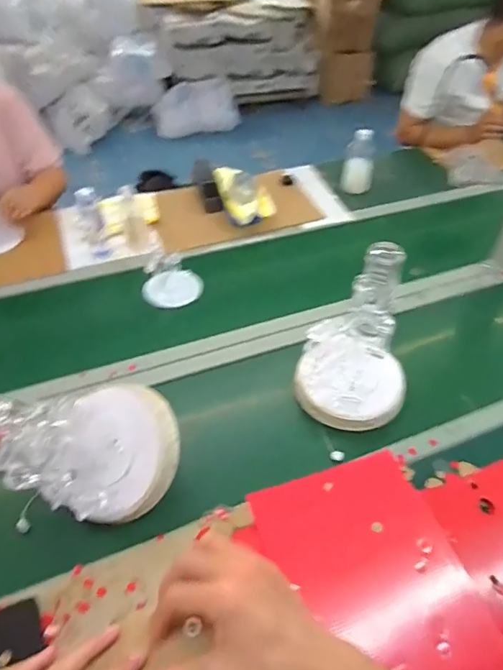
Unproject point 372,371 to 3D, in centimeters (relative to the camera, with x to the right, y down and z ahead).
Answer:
(23.3, 7.0, 88.4)

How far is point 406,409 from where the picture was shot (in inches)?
41.51

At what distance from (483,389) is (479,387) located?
0.038ft

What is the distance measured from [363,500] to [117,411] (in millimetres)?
399

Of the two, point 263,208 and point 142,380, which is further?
point 263,208

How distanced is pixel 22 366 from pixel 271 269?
2.217ft

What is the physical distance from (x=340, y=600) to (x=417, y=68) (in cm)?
172.2

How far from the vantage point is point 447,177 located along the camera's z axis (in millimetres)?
1542

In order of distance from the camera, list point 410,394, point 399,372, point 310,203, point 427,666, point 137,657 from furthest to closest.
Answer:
point 310,203 → point 410,394 → point 399,372 → point 427,666 → point 137,657

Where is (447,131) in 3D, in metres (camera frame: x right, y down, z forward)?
(0.693, -0.720, 1.618)

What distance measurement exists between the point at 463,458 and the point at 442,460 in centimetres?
4.1

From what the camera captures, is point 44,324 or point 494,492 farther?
point 44,324

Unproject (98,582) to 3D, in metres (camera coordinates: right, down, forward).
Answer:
(-0.222, 0.363, 0.699)

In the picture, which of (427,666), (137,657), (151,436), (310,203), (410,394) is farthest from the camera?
(310,203)

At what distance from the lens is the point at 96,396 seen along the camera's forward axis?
76.6 centimetres

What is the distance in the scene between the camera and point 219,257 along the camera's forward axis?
1.203m

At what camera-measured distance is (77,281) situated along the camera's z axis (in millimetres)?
1209

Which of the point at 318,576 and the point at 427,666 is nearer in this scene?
the point at 427,666

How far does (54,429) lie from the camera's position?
2.078ft

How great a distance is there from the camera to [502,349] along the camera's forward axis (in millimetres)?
1106

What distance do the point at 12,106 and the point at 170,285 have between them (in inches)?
27.18

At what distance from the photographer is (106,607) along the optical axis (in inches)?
26.50

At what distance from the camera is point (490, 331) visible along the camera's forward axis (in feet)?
3.813
